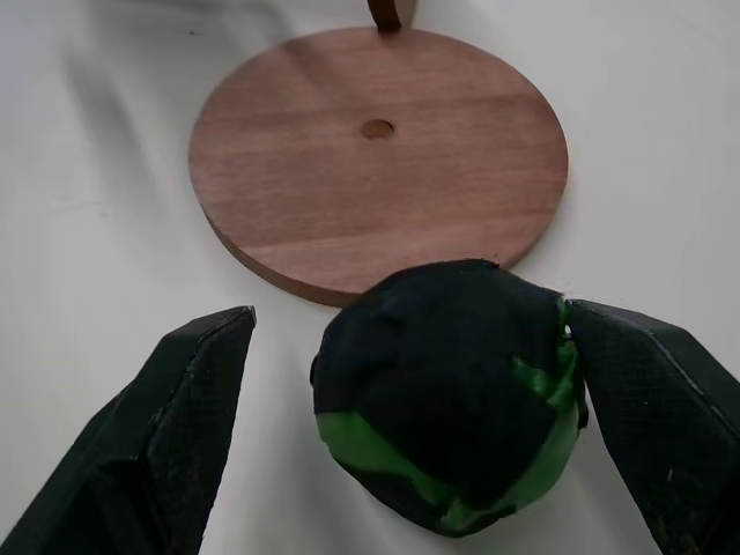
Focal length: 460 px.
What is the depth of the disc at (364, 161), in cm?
17.8
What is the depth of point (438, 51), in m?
0.20
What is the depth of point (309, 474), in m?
0.11
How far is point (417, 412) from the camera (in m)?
0.08
